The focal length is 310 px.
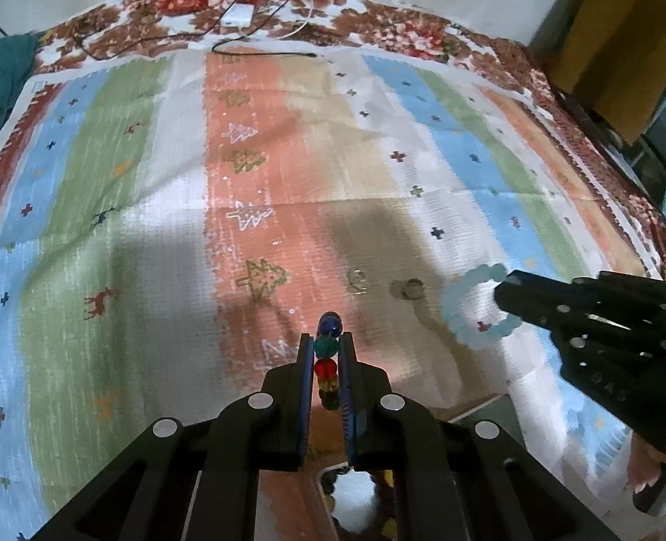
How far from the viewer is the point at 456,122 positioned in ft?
1.568

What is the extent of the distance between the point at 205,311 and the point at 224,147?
0.194 meters

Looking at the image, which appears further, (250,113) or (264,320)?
(250,113)

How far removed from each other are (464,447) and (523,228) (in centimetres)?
40.0

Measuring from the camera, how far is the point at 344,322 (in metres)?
0.244

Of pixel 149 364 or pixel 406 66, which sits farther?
pixel 406 66

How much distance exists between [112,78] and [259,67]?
0.261 metres

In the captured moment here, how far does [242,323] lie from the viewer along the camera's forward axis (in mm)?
224

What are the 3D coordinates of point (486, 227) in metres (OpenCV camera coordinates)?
(0.189, -0.053, 0.341)

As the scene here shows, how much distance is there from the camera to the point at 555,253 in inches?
14.55

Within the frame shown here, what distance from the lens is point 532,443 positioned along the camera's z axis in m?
0.213

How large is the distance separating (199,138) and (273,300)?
21.8cm

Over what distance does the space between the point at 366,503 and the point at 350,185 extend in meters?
0.299

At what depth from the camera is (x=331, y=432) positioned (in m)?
0.199

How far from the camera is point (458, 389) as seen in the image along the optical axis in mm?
237

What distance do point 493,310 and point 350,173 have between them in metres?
0.213

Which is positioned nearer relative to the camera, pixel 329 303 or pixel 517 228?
pixel 329 303

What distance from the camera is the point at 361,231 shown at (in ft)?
0.967

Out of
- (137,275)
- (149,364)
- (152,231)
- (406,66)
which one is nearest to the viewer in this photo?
(149,364)

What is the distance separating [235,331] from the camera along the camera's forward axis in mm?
219

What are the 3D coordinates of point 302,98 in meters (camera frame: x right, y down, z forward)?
(-0.043, -0.250, 0.395)

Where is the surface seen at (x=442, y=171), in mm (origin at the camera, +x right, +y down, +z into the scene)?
(146, -131, 373)

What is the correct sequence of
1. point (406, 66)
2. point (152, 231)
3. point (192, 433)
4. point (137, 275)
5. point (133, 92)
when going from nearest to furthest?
1. point (192, 433)
2. point (137, 275)
3. point (152, 231)
4. point (133, 92)
5. point (406, 66)
